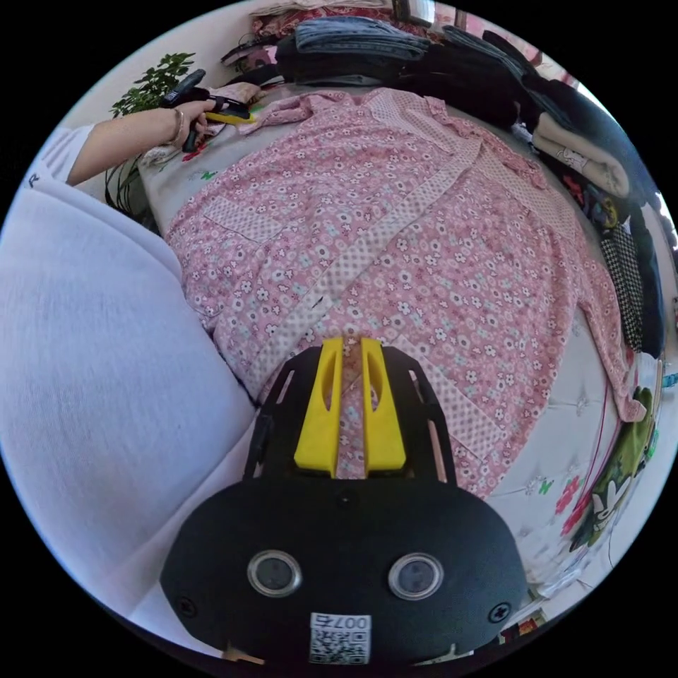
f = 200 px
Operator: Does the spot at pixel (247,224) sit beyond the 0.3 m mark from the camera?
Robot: No.
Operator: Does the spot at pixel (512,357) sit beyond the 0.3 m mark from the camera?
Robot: No.
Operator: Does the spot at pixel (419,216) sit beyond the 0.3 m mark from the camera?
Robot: No.
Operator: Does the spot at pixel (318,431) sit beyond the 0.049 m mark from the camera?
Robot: Yes.
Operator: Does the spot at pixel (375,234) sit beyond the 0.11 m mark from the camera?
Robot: Yes.
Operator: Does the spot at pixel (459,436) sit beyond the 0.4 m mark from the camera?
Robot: No.
